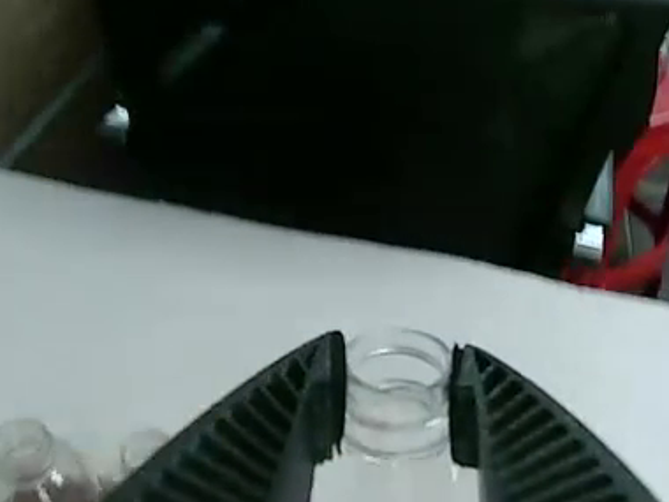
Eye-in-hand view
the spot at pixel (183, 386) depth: 0.45m
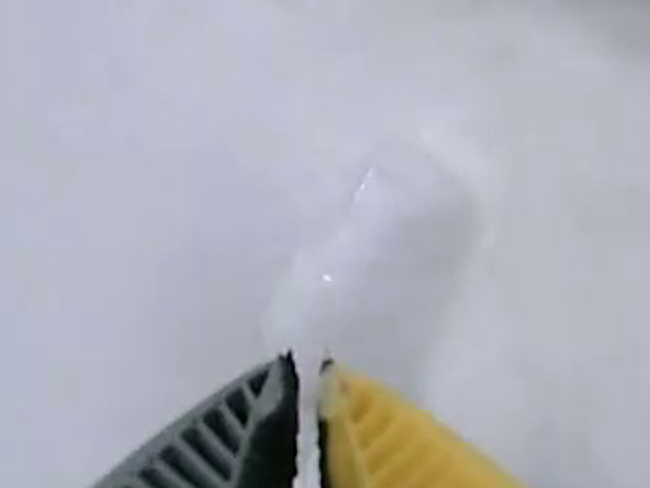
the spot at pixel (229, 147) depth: 0.18m
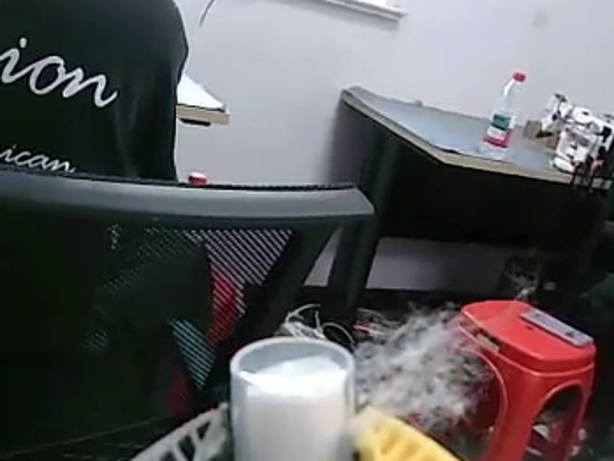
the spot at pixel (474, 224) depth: 2.55m
